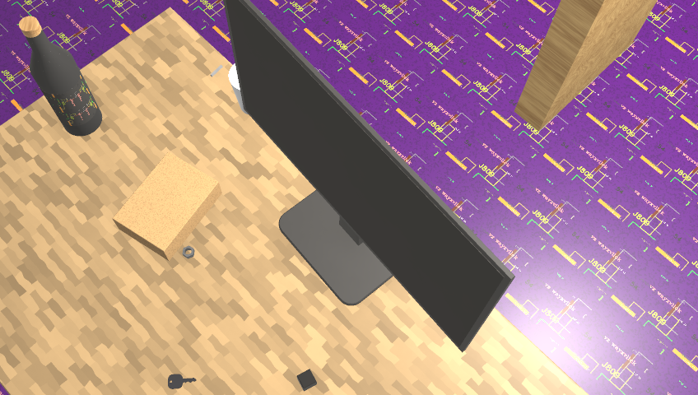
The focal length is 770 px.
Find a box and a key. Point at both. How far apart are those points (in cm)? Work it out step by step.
Box: pixel (168, 206), depth ≈ 138.0 cm
Key: pixel (178, 381), depth ≈ 129.7 cm
Offset across the image ≈ 29.7 cm
Depth offset = 138.0 - 129.7 = 8.3 cm
Distance = √(offset across the image² + depth offset²) = √(29.7² + 8.3²) = 30.8 cm
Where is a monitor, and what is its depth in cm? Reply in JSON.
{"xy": [360, 191], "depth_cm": 117.1}
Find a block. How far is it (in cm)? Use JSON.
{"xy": [306, 379], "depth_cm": 128.2}
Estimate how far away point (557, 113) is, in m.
2.346
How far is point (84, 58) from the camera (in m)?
2.388
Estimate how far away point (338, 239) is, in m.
1.406
